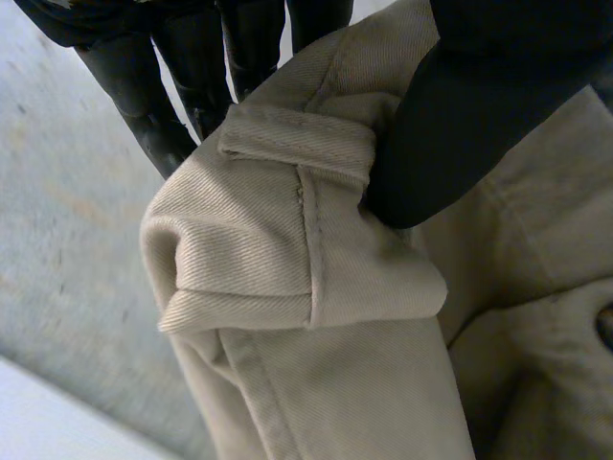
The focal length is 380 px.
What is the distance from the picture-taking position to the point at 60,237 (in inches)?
19.83

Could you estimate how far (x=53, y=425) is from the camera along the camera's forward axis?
0.473 m

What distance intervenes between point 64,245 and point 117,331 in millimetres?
136

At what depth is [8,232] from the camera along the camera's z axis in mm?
504

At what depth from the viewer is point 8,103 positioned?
1.710 feet

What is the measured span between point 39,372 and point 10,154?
0.298m

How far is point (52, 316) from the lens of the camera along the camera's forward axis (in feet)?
1.612

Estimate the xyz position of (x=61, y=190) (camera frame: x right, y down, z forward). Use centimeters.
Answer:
(-33.6, -5.9, 51.1)

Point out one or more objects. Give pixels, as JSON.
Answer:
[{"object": "beige garment", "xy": [286, 287]}]

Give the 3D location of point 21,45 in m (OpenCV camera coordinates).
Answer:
(-0.404, -0.265, 0.527)

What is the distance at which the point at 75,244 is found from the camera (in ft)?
1.650

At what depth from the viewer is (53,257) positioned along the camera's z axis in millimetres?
501

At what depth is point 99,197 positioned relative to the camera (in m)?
0.510

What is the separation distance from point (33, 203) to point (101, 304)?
16.9 centimetres

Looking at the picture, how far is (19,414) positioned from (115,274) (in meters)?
0.206
